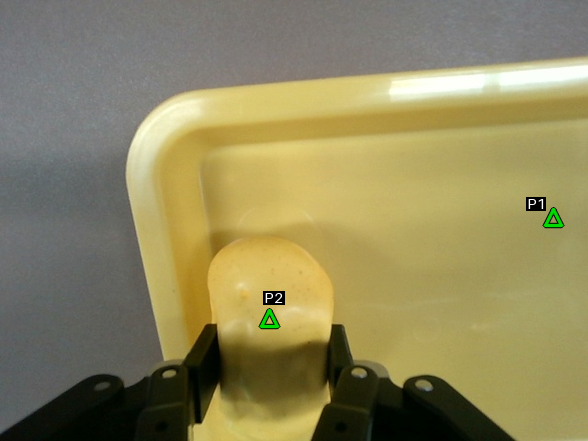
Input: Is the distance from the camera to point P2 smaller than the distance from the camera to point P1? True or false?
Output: true
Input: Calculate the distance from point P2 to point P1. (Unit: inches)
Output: approx. 6.0 inches
